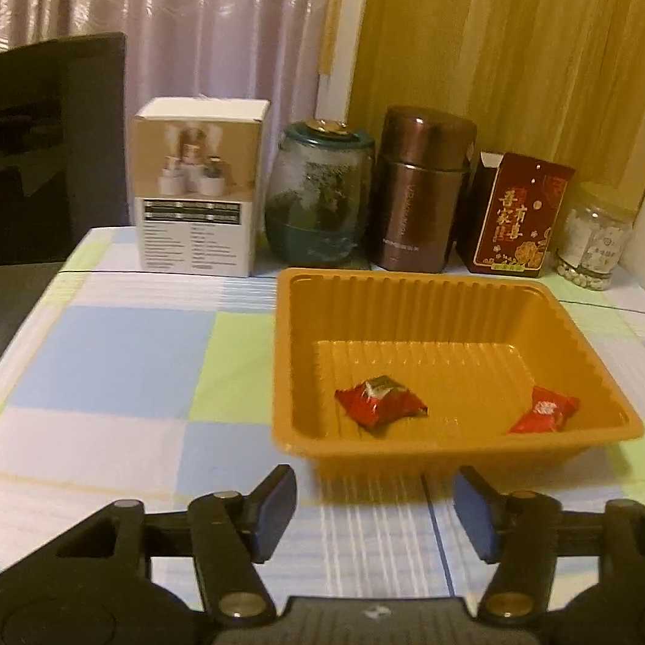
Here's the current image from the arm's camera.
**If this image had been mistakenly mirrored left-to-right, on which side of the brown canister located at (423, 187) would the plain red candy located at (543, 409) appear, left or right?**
left

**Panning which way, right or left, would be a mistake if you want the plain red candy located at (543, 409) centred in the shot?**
left

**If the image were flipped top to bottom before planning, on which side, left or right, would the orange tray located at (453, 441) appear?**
right

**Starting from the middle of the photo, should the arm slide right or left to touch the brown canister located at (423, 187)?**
right

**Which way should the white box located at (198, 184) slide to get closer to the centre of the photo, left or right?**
right

